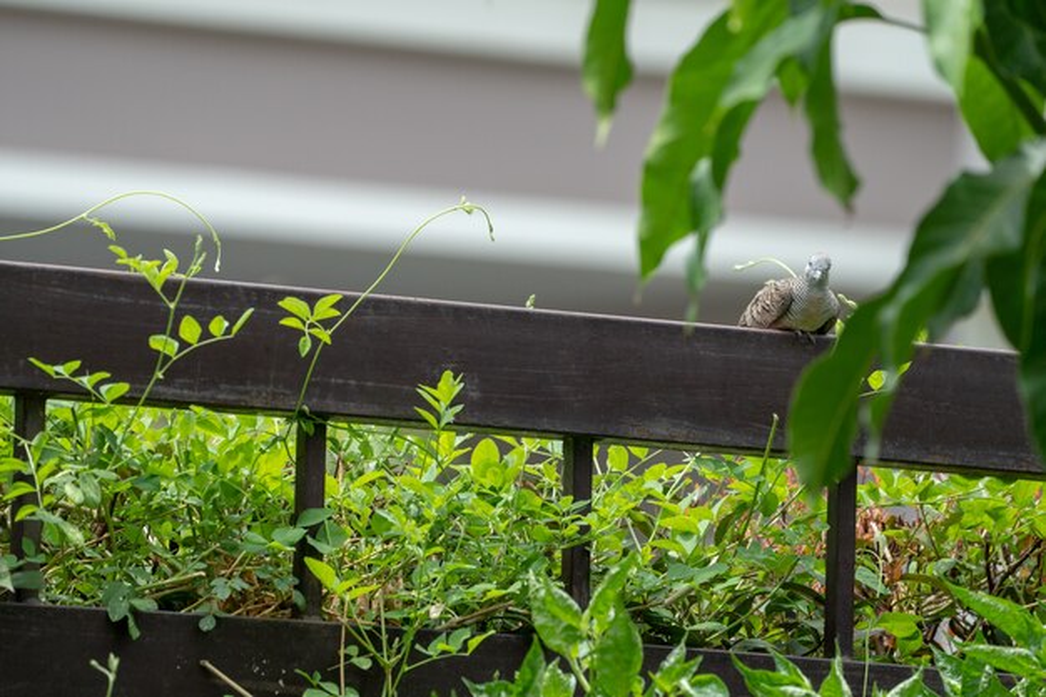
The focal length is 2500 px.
[request] For a two-finger grasp, how wide is the dark brown wood plank at pixel x=309, y=500? Tell me briefly.
[reply] Around 0.03 m across.
[request] the large green leaf at pixel x=991, y=112 how wide
Answer in a sentence.
[reply] It's about 0.04 m across.
[request] What would a ruler say the metal fence bar at pixel x=27, y=527 is, lengthwise? Answer in a sentence.
[reply] It measures roughly 0.23 m.
[request] How much does the dark brown wood plank at pixel x=309, y=500 measure along its longest side? Tell me briefly.
[reply] Approximately 0.22 m.
[request] Who's farther from the camera here, the dark brown wood plank at pixel x=309, y=500 or the green leaf at pixel x=827, y=131? Answer in a sentence.
[reply] The more distant is the dark brown wood plank.
